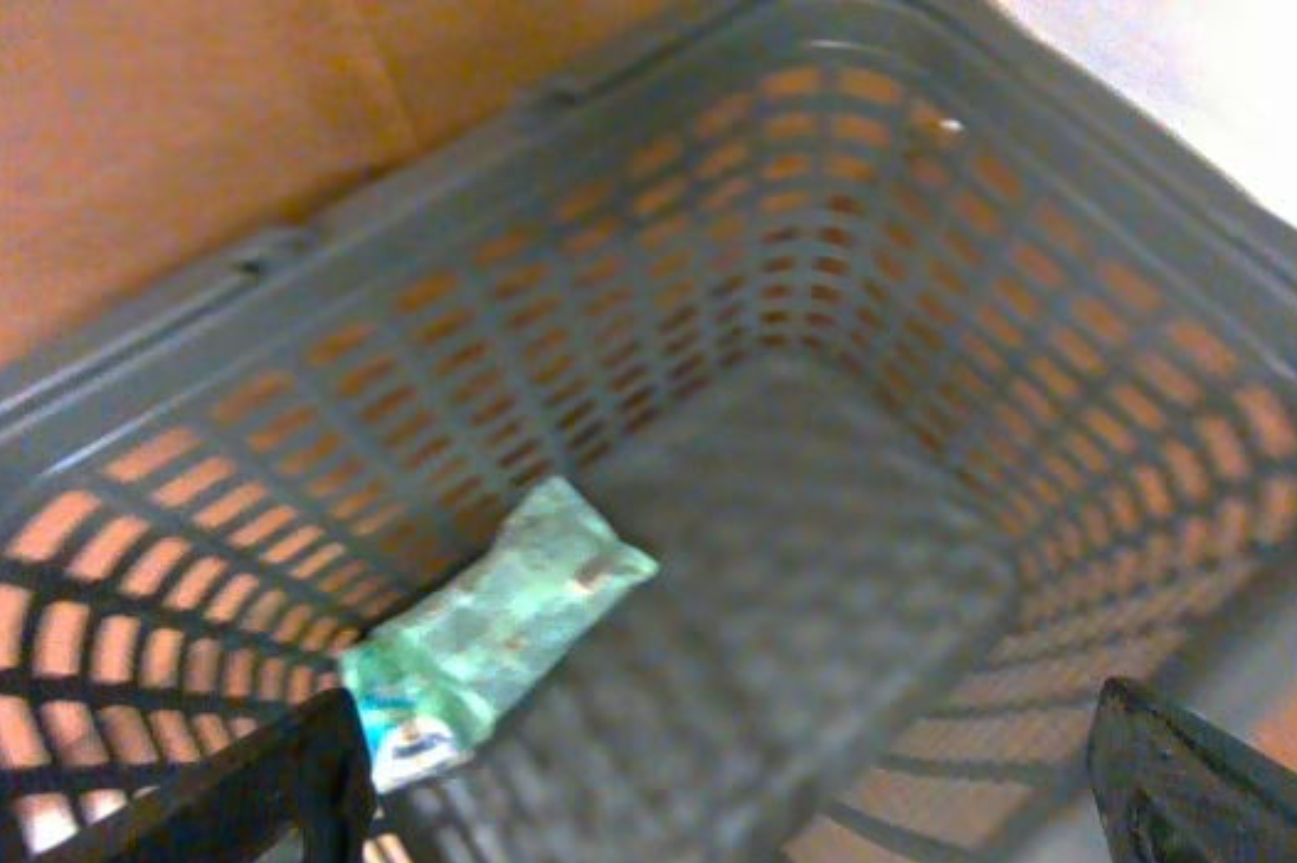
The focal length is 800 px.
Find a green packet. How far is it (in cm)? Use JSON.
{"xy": [450, 662], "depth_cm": 41.5}
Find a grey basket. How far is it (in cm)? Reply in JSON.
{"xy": [997, 415], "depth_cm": 41.7}
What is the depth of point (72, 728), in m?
0.265
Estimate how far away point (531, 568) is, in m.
0.440
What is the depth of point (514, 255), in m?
0.323
